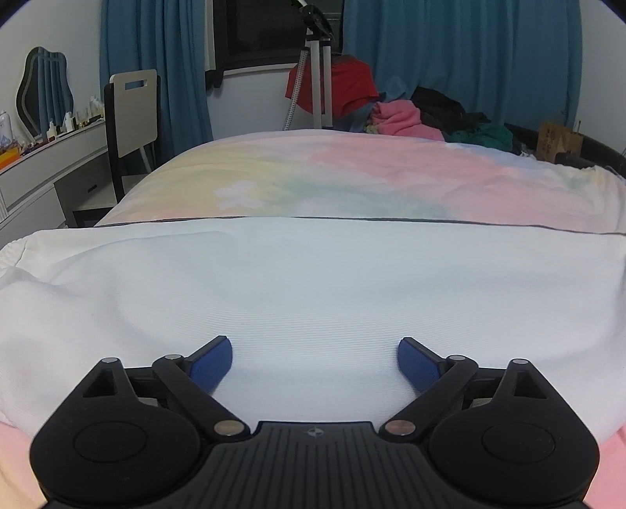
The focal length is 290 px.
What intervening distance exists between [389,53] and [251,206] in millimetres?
1402

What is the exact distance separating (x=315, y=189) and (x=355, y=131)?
3.595ft

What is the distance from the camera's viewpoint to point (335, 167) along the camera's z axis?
41.3 centimetres

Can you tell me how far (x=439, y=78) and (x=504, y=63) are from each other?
428mm

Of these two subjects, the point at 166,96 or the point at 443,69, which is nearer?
the point at 443,69

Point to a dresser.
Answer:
(47, 156)

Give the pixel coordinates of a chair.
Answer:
(134,113)

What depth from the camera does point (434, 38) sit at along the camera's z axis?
1044 mm

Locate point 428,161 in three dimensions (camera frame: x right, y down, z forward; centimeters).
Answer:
(19.2, -19.2, 44.0)

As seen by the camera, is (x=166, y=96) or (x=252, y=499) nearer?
(x=252, y=499)

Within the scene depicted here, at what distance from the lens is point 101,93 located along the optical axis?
127.3 centimetres

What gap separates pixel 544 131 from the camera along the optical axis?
103.1cm

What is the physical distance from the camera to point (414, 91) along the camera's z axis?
1.230 metres

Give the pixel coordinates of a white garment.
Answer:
(313, 281)

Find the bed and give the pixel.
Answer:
(352,176)

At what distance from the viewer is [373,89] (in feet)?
3.447

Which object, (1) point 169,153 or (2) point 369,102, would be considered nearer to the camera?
(2) point 369,102

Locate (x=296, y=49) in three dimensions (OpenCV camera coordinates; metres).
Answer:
(-0.105, -1.303, 1.316)

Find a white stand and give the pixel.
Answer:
[321, 78]

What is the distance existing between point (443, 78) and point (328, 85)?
0.676m

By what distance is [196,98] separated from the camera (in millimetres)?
1363

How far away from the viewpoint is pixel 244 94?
142.8 centimetres
